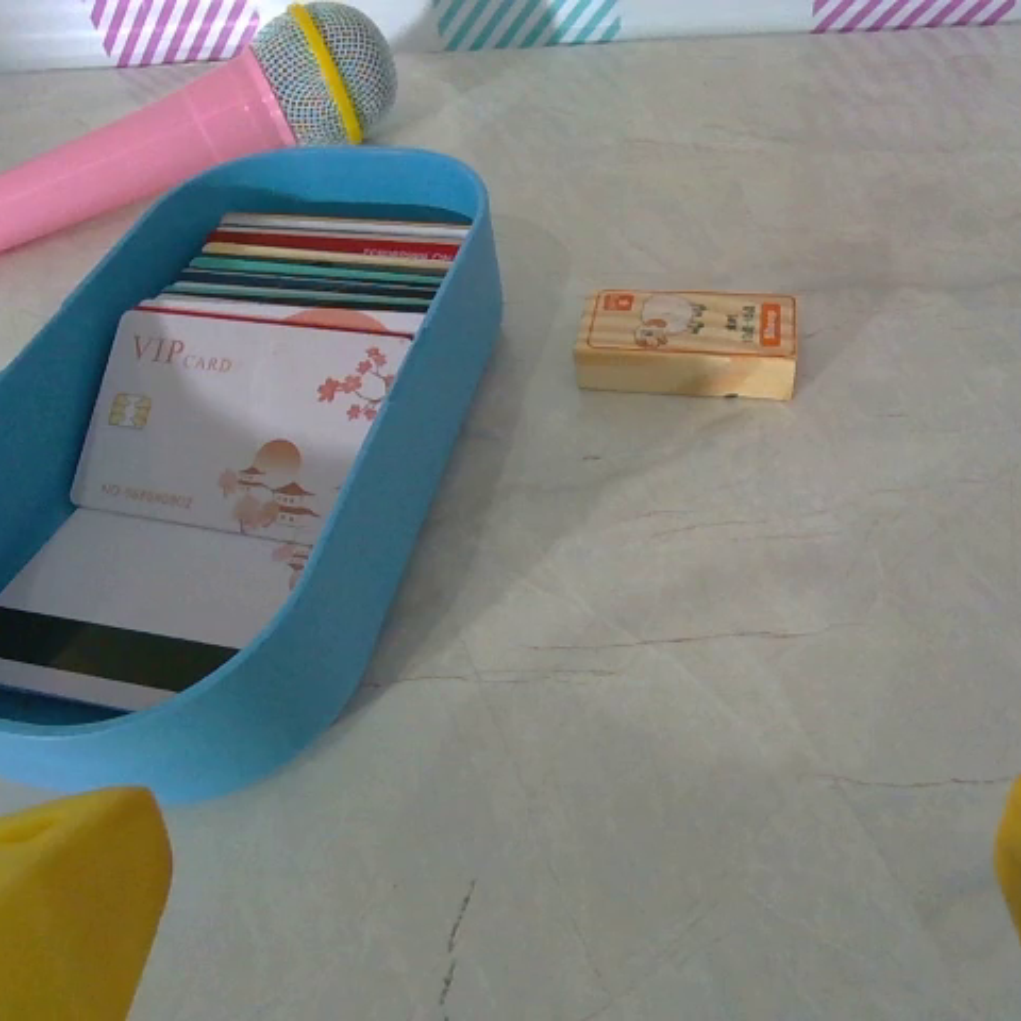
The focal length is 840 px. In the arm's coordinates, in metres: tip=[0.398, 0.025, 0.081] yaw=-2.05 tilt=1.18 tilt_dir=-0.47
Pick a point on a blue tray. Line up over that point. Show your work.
Blue tray: pixel (396, 554)
Spot straight below the gripper: (595, 981)
Error right in the image ≈ -0.043 m
Error up in the image ≈ 0.086 m
Image right, in the arm's axes = (cos(yaw), sin(yaw)) = (cos(-2.05), sin(-2.05)) = (-0.461, -0.887)
Image up, in the arm's axes = (-sin(yaw), cos(yaw)) = (0.887, -0.461)
Move = error right × image right + error up × image up = -0.043 × (-0.461, -0.887) + 0.086 × (0.887, -0.461) = (0.096, -0.002) m
New position = tip + move = (0.398, 0.025) + (0.096, -0.002) = (0.494, 0.023) m
Length of the move = √(0.096² + (-0.002)²) = 0.096 m
Lined up before the move (within 0.02 m)? 0.096 ≥ 0.02, so no
